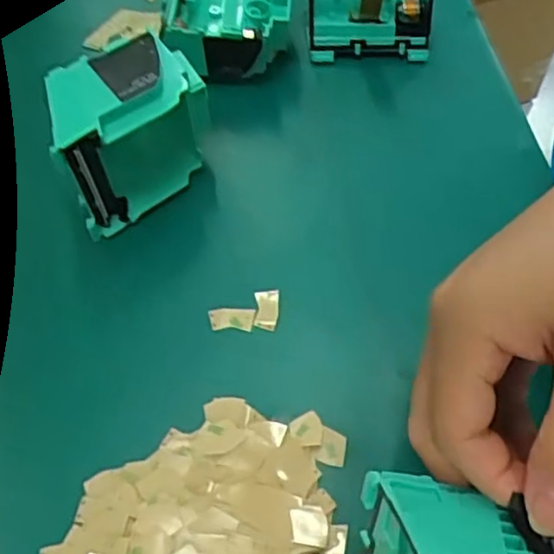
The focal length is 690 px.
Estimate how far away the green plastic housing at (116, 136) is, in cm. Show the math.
Edges: (84, 56), (155, 208)
Real size ≈ 7.8 cm
Size in pixels = √((155 − 84)² + (208 − 56)²) = 168 px
Depth = focal length × real size / size in pixels = 690 × 7.8 / 168 = 32.0 cm
